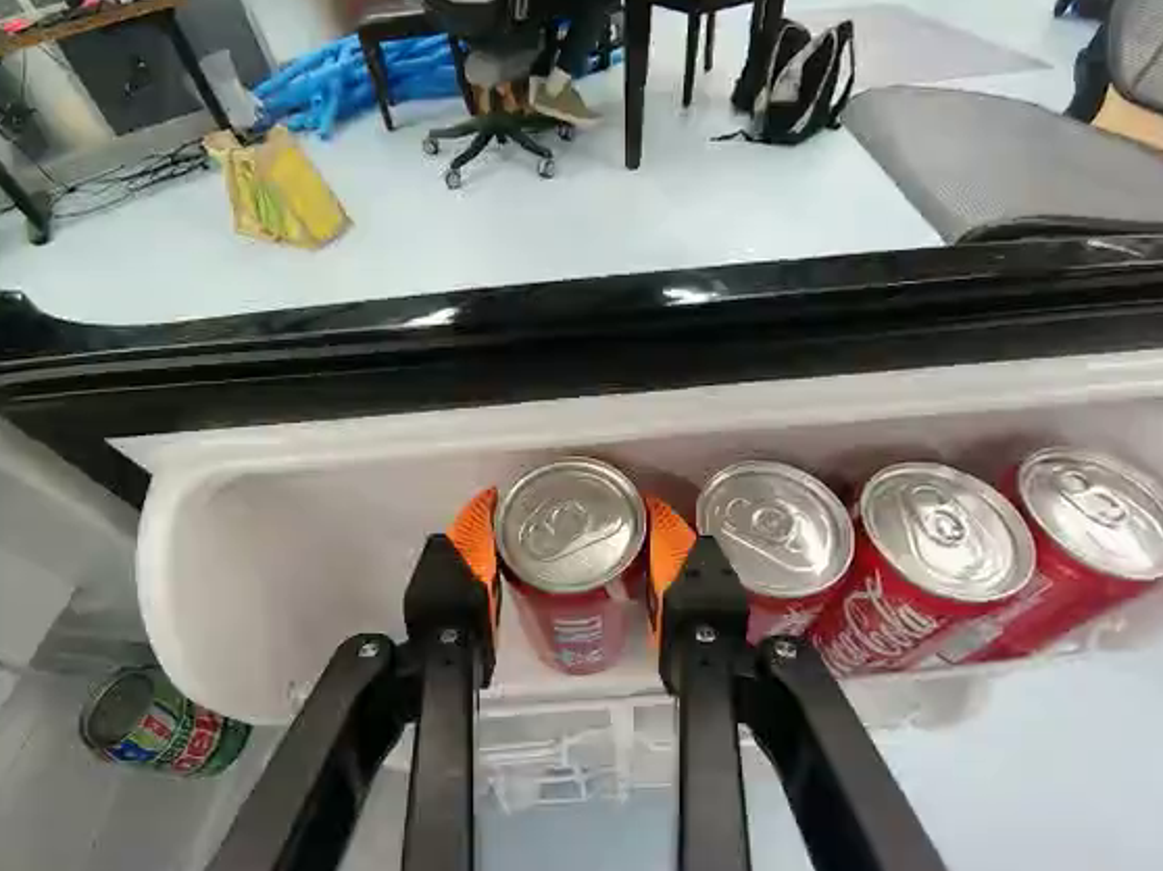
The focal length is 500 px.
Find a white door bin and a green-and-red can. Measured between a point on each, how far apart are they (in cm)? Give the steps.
White door bin: at (284, 580), depth ~ 19.5 cm
Green-and-red can: at (167, 724), depth ~ 35.2 cm
Offset in the image plane ~ 23.4 cm
Depth offset = 35.2 - 19.5 = 15.7 cm
Total distance = sqrt(offset in the image plane**2 + depth offset**2) = sqrt(23.4**2 + 15.7**2) = 28.2 cm
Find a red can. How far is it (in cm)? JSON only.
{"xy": [572, 567], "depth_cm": 16.4}
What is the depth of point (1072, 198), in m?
0.662
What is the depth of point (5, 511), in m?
0.196
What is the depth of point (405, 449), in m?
0.168
